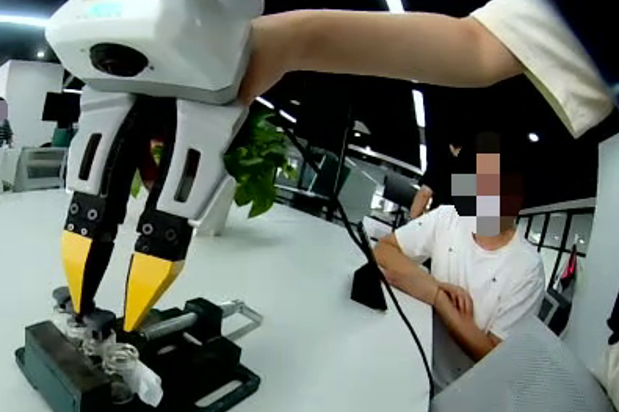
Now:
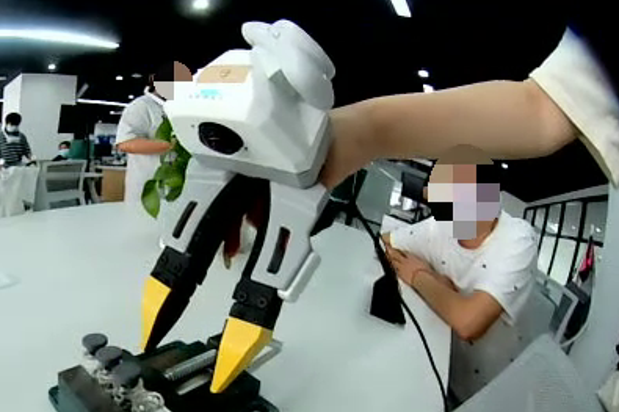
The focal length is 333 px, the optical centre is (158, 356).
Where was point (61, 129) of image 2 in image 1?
[45, 116]
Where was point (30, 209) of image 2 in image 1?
[9, 190]
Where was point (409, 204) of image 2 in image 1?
[390, 207]
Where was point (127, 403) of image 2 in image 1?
[98, 357]
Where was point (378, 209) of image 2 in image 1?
[358, 210]
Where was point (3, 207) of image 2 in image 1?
out of view
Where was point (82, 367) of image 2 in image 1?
[51, 322]
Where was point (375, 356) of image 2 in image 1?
[357, 337]
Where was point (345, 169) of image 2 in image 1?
moved
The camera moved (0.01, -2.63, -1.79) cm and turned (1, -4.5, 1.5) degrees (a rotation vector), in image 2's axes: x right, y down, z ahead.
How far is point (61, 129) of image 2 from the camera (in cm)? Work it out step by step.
In image 1: (45, 116)
Lens distortion: too large to triangulate
Estimated depth: about 328.1 cm
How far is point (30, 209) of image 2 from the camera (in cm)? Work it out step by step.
In image 1: (9, 190)
Lens distortion: too large to triangulate
Estimated depth: about 106.8 cm
